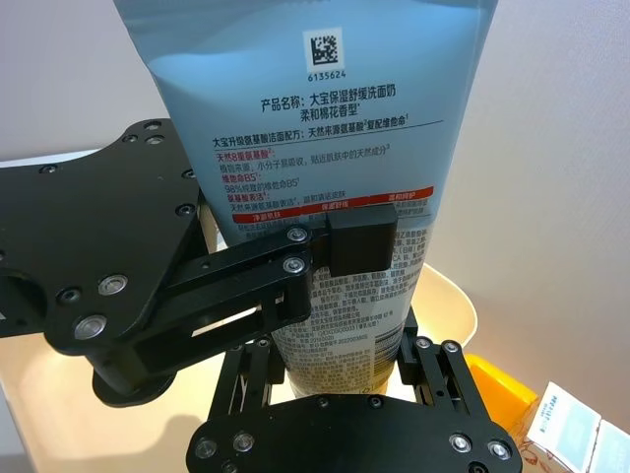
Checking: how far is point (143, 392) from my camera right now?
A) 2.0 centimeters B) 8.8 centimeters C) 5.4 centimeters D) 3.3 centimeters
B
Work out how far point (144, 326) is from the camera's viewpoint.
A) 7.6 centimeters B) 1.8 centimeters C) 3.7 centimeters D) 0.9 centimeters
A
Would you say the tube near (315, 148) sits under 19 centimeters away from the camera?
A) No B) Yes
B
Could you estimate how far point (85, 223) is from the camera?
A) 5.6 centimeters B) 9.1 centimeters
B
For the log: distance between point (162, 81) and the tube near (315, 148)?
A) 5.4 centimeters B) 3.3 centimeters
B
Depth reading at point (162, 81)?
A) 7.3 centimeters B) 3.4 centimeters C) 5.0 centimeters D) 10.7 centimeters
A
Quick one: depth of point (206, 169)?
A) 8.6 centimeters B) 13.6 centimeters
A
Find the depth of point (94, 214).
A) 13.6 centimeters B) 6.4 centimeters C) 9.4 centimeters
C
